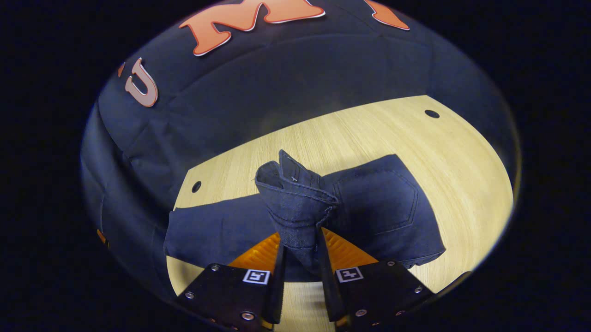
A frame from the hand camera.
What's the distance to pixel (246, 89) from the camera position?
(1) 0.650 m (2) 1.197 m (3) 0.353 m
3

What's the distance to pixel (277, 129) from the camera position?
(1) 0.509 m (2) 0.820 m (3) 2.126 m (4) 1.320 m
1

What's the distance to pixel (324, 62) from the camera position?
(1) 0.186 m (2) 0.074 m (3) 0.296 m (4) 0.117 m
3

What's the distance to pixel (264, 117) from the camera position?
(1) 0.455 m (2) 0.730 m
1

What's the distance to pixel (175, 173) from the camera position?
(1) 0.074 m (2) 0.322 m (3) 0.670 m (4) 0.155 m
3

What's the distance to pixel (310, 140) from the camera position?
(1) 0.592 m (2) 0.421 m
2

